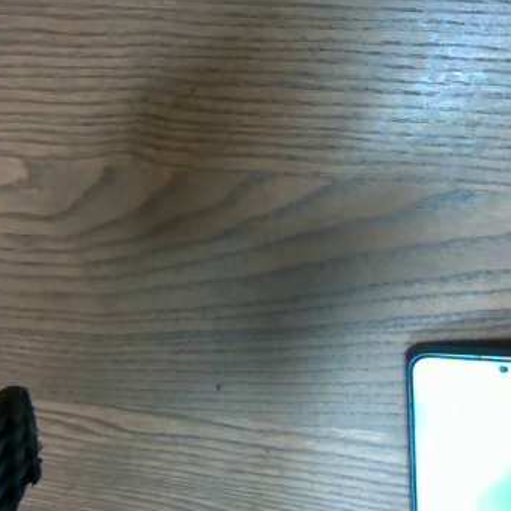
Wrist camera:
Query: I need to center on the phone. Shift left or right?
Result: right
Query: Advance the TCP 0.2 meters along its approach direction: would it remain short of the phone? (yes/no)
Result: No.
